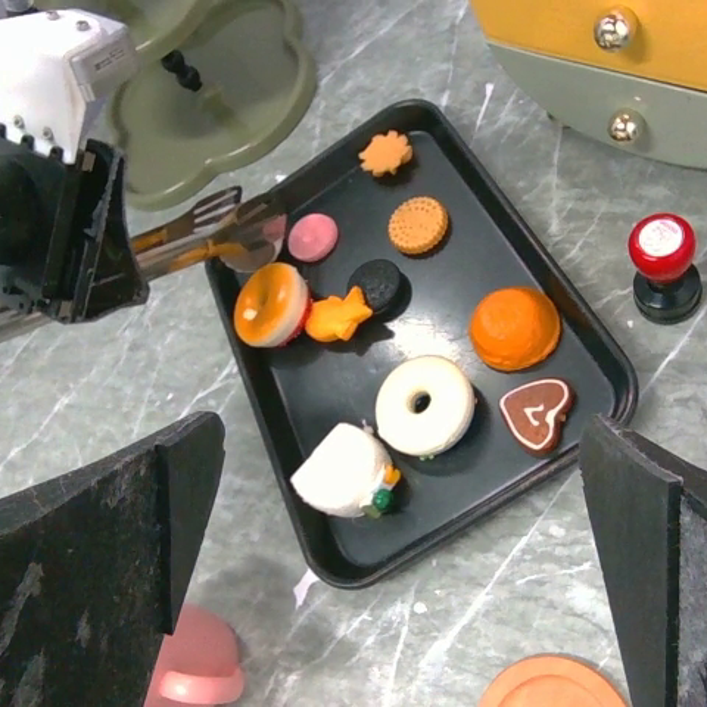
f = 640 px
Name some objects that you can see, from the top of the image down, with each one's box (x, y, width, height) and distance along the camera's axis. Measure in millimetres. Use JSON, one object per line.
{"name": "black baking tray", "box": [208, 100, 430, 489], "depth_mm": 496}
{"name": "round brown cookie", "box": [389, 196, 60, 60], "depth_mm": 498}
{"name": "black cookie", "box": [348, 259, 60, 58], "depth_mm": 484}
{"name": "orange bun", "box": [468, 287, 93, 86], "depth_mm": 421}
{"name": "white donut", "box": [376, 355, 100, 103], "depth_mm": 432}
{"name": "heart-shaped chocolate", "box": [499, 379, 75, 78], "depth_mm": 408}

